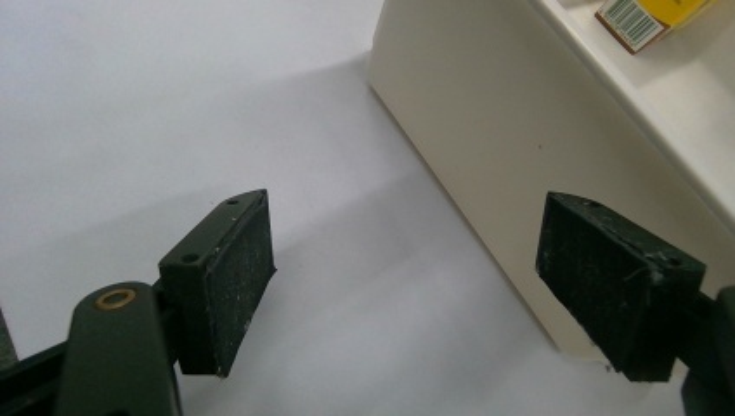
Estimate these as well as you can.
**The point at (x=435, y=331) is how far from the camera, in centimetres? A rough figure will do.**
14

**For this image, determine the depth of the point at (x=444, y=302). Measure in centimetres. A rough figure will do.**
14

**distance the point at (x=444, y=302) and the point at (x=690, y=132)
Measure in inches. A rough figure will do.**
9

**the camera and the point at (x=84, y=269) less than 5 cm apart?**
No.

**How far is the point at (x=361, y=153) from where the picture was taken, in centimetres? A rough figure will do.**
16

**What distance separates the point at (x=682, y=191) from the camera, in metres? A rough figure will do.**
0.09

